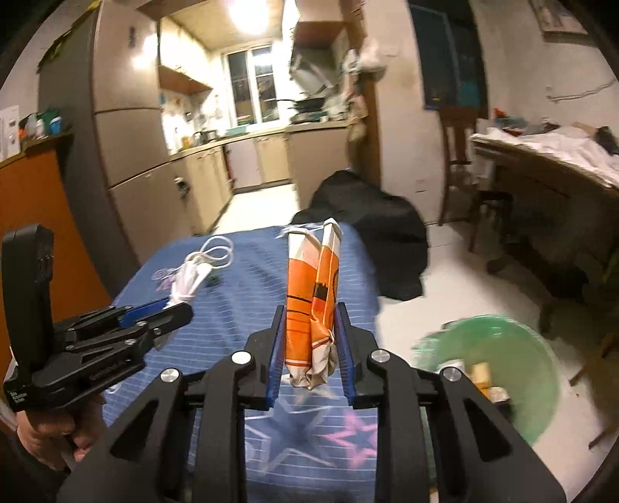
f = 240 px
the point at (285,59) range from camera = 2676 mm
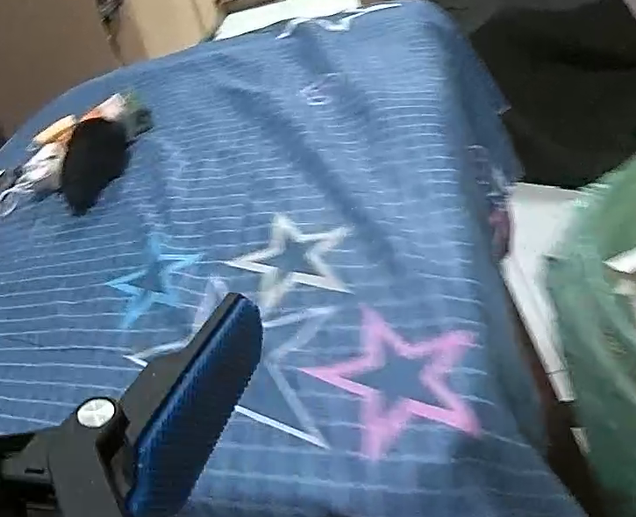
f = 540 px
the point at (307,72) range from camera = 474 mm
